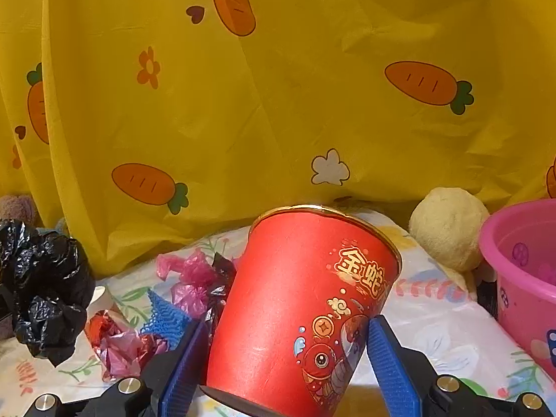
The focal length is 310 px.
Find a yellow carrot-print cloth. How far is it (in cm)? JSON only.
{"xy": [167, 82], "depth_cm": 44.2}
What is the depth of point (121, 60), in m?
0.450
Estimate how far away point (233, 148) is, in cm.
46.7
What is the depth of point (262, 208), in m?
0.540
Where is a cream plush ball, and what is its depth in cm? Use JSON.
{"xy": [445, 223], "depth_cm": 41.7}
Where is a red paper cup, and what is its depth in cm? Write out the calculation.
Pixel: (318, 270)
Opposite edges: (231, 289), (365, 340)
Apparent size = √((365 − 231)² + (340 − 289)²) = 143 px
Real size ≈ 5.7 cm
Depth = focal length × real size ÷ apparent size = 310 × 5.7 ÷ 143 = 12.4 cm
